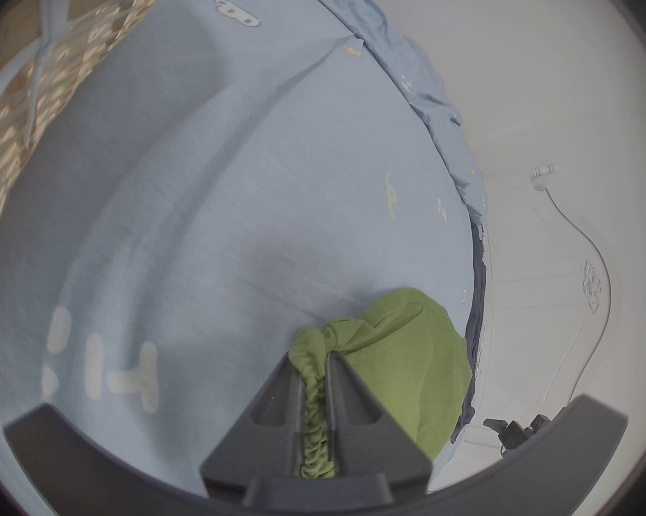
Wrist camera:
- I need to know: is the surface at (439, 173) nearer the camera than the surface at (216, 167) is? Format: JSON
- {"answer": false}
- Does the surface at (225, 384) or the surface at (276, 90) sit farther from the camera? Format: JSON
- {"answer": "surface at (276, 90)"}
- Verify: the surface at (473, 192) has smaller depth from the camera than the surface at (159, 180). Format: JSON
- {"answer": false}
